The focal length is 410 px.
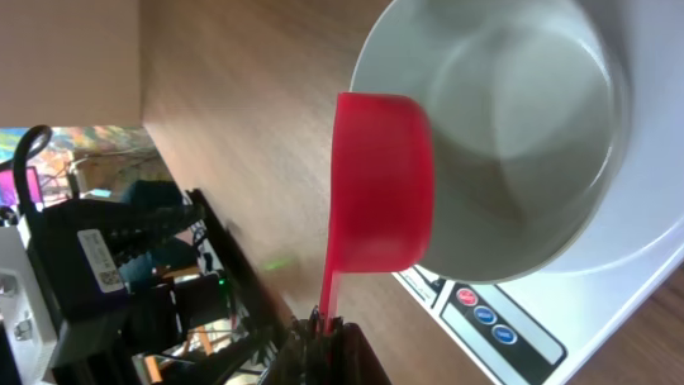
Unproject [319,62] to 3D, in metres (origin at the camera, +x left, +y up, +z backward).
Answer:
(0.020, 0.114, -0.359)

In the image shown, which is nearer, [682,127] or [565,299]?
[682,127]

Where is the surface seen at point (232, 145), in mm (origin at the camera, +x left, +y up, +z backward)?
(144, 62, -536)

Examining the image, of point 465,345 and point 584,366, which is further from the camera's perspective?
point 465,345

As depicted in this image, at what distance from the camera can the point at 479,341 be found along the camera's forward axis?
248 mm

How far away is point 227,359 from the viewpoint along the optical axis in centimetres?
22.1

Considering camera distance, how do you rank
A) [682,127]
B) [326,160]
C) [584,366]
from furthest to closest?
[326,160]
[584,366]
[682,127]

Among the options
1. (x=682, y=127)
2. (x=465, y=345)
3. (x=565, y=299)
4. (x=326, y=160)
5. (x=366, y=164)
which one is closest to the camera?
(x=366, y=164)

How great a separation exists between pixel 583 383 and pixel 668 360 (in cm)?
4.5

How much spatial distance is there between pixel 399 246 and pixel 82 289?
0.394ft

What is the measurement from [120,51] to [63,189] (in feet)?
5.470

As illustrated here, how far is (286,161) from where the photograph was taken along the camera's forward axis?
1.411 feet

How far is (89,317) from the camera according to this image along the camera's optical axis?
148 mm

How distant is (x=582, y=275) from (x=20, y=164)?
0.892ft

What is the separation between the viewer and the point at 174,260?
62.5 cm

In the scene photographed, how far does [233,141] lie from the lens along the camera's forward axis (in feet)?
1.739

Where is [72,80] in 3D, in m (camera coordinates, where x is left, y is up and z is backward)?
(0.544, 0.227, -0.813)

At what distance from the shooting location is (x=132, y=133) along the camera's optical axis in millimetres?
2293

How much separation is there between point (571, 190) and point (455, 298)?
11.5 cm

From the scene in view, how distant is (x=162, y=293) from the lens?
47.1 cm

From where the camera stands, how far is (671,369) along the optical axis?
18.6 cm

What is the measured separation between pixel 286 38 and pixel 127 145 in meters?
2.224

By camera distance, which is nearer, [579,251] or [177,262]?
[579,251]
